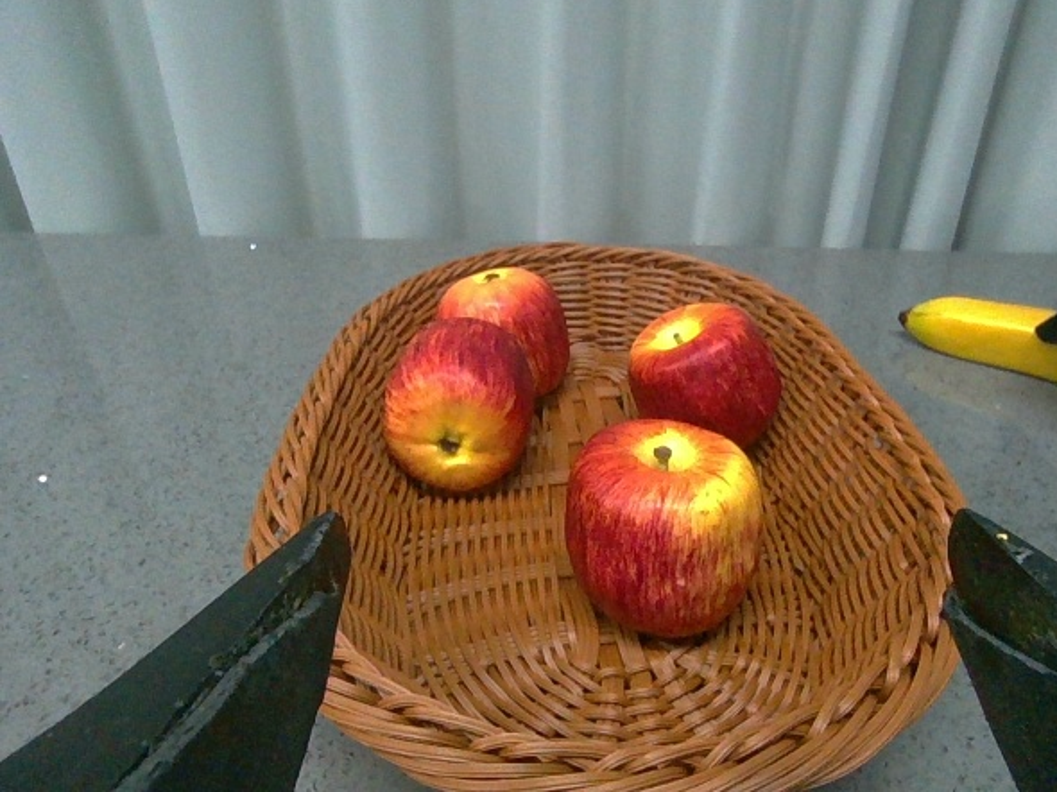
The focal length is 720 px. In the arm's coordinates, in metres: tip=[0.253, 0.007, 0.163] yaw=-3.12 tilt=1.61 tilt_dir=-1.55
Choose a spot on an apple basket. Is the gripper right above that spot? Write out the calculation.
Apple basket: at (479, 674)
Spot straight below the gripper: below the picture
Offset right in the picture ≈ -0.037 m
Offset up in the picture ≈ 0.084 m
Picture right, in the arm's axes = (cos(yaw), sin(yaw)) = (cos(-3.12), sin(-3.12)) = (-1.000, -0.022)
Picture up, in the arm's axes = (-sin(yaw), cos(yaw)) = (0.022, -1.000)
Move = offset right · picture right + offset up · picture up = -0.037 · (-1.000, -0.022) + 0.084 · (0.022, -1.000) = (0.039, -0.083) m
New position = tip + move = (0.253, 0.007) + (0.039, -0.083) = (0.292, -0.076) m
Distance to move = √(0.039² + (-0.083)²) = 0.092 m
Lined up (within 0.02 m)? 0.092 ≥ 0.02, so no
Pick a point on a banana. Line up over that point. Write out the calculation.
Banana: at (977, 330)
Spot straight below the gripper: below the picture
Offset right in the picture ≈ 0.251 m
Offset up in the picture ≈ 0.333 m
Picture right, in the arm's axes = (cos(yaw), sin(yaw)) = (cos(-3.12), sin(-3.12)) = (-1.000, -0.022)
Picture up, in the arm's axes = (-sin(yaw), cos(yaw)) = (0.022, -1.000)
Move = offset right · picture right + offset up · picture up = 0.251 · (-1.000, -0.022) + 0.333 · (0.022, -1.000) = (-0.244, -0.339) m
New position = tip + move = (0.253, 0.007) + (-0.244, -0.339) = (0.009, -0.332) m
Distance to move = √((-0.244)² + (-0.339)²) = 0.418 m
Already lined up (within 0.02 m)? 0.418 ≥ 0.02, so no
